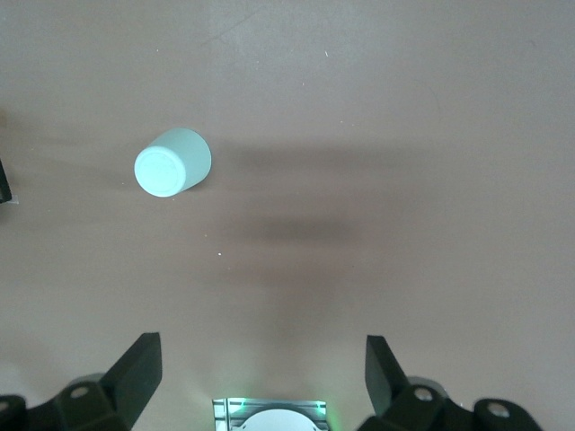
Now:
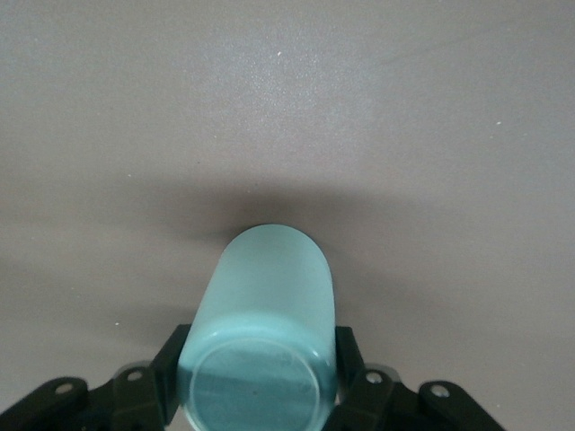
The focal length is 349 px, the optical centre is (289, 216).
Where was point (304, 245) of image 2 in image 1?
[186, 131]
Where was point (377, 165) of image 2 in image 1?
[211, 91]
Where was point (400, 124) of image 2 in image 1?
[215, 71]
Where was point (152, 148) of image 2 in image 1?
[116, 102]
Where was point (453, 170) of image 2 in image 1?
[244, 86]
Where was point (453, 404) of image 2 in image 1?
on the gripper
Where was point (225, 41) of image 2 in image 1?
[133, 50]
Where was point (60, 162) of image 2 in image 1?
[80, 116]
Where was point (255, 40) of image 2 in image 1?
[145, 47]
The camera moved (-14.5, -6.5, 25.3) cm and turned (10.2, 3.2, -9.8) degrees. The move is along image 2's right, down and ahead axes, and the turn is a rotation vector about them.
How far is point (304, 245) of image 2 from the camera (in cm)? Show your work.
Same point in image 1: (186, 131)
Lens distortion: small
Corrected for the turn = (186, 131) rotated by (-10.2, -3.2, 9.8) degrees = (179, 176)
Shift in x = 179 − 304 = -125 px
Pixels from centre = 179 − 289 = -110 px
Depth = (focal length × move right − pixels from centre × move ahead) ÷ shift = (349 × (-14.5) − (-110) × 25.3) ÷ (-125) = (-5060.5 − (-2783)) ÷ (-125) = -2277.5 ÷ (-125) = 18.2 cm
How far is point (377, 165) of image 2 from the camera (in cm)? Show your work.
Same point in image 1: (211, 91)
Lens distortion: small
Corrected for the turn = (211, 91) rotated by (-10.2, -3.2, 9.8) degrees = (211, 144)
Shift in x = 211 − 377 = -166 px
Pixels from centre = 211 − 289 = -78 px
Depth = (focal length × move right − pixels from centre × move ahead) ÷ shift = (349 × (-14.5) − (-78) × 25.3) ÷ (-166) = (-5060.5 − (-1973.4)) ÷ (-166) = -3087.1 ÷ (-166) = 18.6 cm
